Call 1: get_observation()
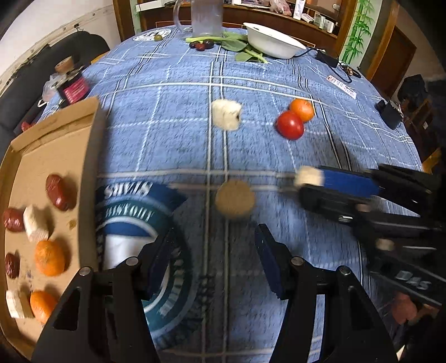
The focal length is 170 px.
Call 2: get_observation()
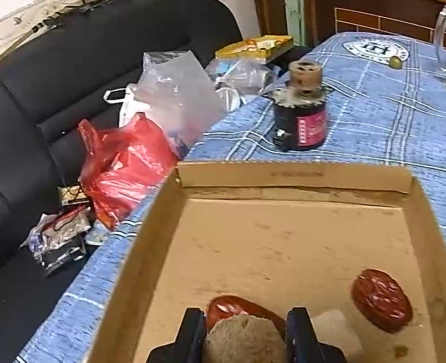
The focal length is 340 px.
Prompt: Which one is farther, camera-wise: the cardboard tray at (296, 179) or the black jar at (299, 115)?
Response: The black jar, it's more distant.

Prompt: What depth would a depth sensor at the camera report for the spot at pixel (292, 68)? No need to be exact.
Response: Its depth is about 316 mm.

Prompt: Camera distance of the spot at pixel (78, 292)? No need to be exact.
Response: Looks like 246 mm.

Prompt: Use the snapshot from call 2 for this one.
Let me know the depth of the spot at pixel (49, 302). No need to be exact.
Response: I'd say 671 mm.

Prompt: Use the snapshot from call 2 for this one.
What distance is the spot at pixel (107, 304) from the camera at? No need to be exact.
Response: Roughly 183 mm from the viewpoint.

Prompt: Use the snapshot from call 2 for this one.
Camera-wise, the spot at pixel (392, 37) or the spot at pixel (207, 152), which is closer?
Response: The spot at pixel (207, 152).

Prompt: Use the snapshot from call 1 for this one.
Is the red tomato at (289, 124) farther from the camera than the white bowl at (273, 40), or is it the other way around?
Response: I think the white bowl.

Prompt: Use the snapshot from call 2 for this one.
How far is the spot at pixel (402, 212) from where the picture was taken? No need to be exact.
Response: Maybe 263 mm.

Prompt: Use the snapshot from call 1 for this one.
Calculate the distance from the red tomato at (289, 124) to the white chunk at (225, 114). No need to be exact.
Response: ~68 mm

